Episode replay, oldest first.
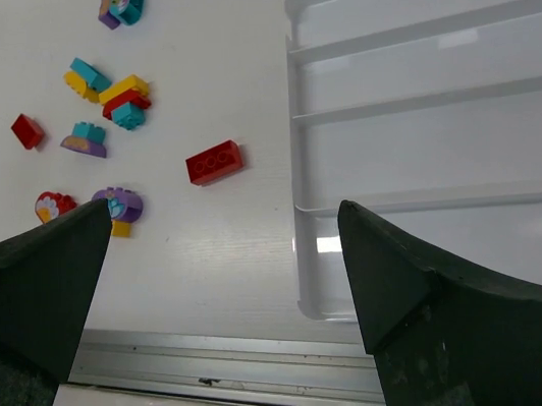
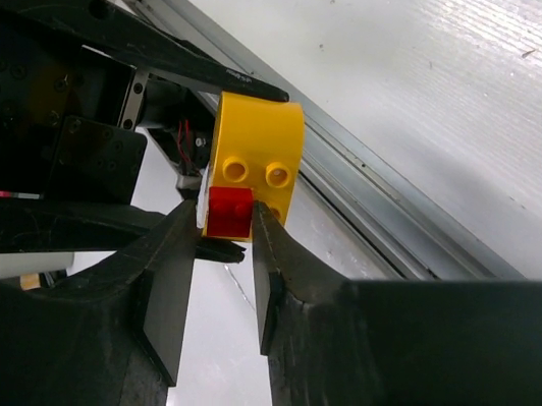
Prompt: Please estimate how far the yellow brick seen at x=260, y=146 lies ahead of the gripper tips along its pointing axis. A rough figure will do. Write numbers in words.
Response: seventeen millimetres

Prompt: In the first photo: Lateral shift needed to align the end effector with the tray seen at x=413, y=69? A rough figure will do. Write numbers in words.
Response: right by one hundred eighty-eight millimetres

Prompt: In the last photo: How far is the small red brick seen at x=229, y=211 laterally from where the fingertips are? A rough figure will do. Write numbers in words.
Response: right by three millimetres

